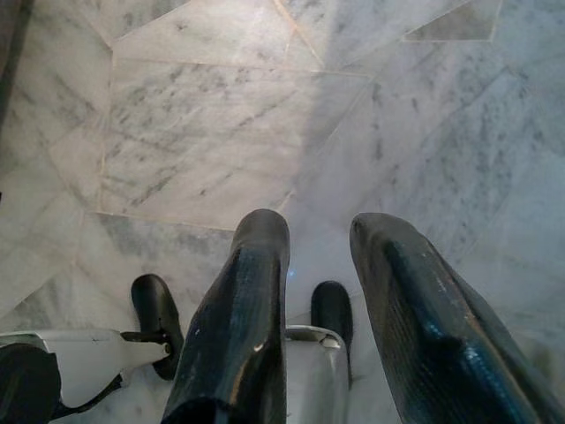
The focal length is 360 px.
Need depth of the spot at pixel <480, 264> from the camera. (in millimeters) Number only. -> 620
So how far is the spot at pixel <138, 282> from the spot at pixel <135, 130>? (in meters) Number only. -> 0.296
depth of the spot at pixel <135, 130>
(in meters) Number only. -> 0.701
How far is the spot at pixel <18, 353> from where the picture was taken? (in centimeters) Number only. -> 33.2
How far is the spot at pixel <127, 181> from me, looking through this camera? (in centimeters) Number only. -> 69.7
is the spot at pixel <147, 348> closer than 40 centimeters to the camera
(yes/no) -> No
